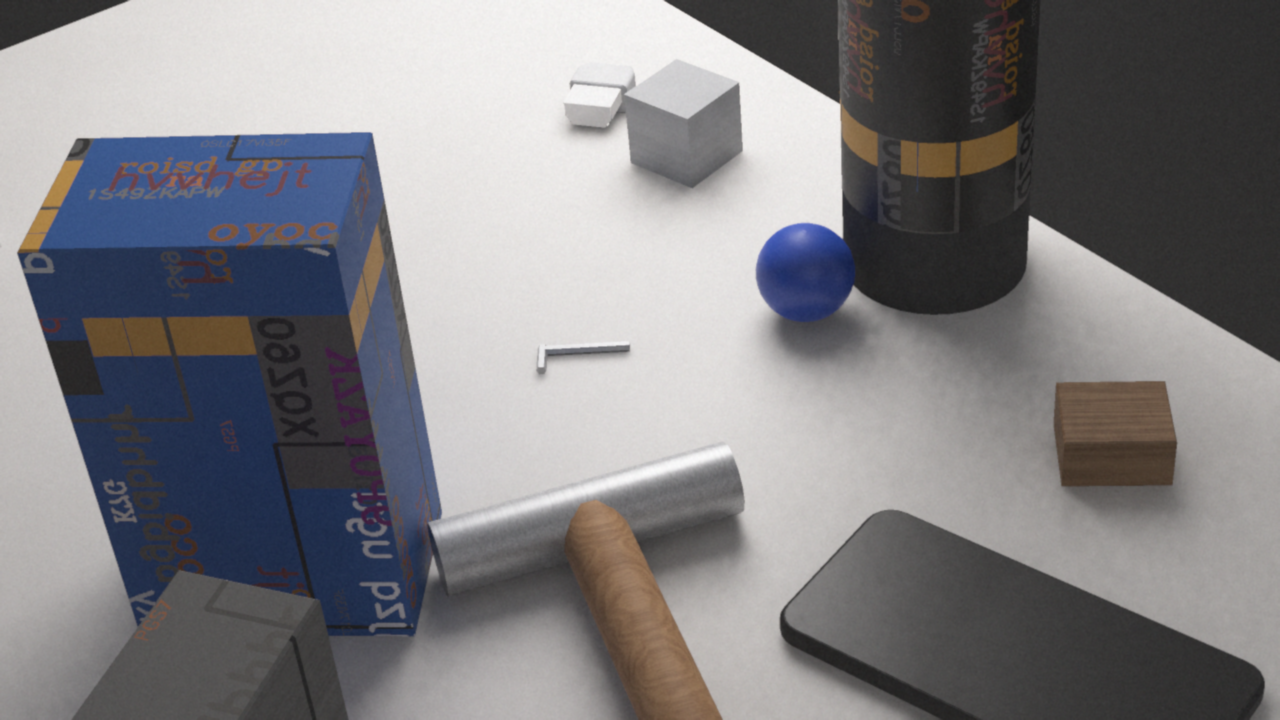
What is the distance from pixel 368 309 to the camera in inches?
26.06

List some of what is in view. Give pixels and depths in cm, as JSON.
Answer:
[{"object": "hammer", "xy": [606, 561], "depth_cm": 71.2}, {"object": "block", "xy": [1114, 433], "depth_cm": 74.8}]

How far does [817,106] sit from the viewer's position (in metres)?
0.972

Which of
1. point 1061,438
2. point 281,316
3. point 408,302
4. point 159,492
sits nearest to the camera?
point 281,316

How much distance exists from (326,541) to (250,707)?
23.0 centimetres

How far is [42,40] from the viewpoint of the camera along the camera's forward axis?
107.6cm

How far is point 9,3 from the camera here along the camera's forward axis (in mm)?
2513

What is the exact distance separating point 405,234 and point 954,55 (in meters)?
0.269

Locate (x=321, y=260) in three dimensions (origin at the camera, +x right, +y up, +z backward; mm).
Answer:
(-95, 30, -625)

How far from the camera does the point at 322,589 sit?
2.342 ft

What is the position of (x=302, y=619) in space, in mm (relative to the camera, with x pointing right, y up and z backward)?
(-79, -61, -490)

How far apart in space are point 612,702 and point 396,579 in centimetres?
8.4

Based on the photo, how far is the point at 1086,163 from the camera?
2.080m

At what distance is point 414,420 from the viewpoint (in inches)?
28.64

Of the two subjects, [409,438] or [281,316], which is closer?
[281,316]

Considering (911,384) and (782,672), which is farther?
(911,384)

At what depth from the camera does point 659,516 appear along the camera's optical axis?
2.427 ft

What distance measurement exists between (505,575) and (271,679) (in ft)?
0.848
